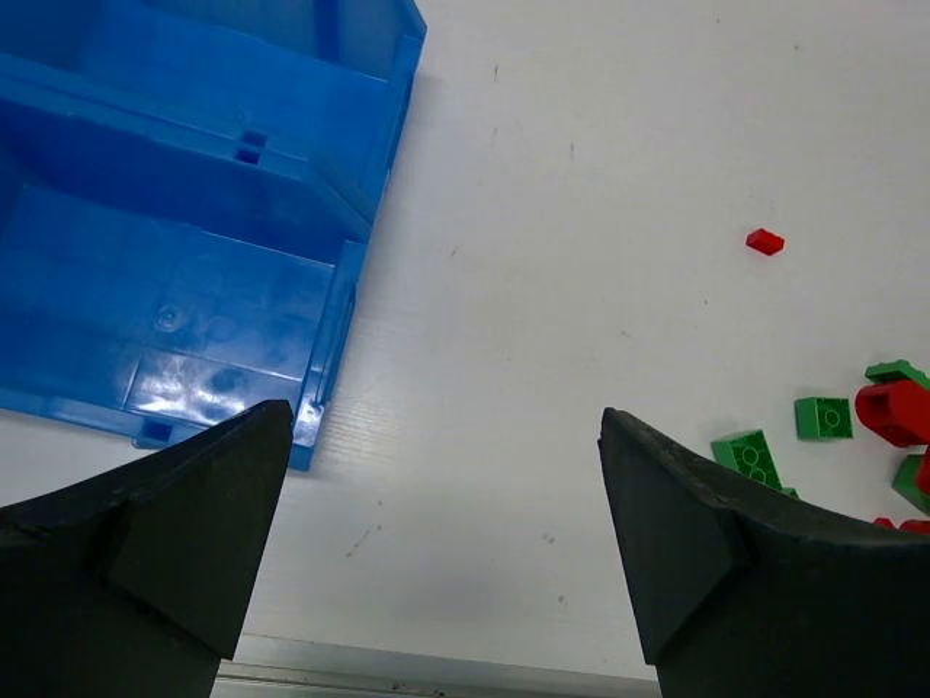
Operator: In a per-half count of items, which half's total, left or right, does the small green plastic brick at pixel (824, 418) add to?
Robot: right
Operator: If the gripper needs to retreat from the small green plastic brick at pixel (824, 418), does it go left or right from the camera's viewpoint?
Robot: left
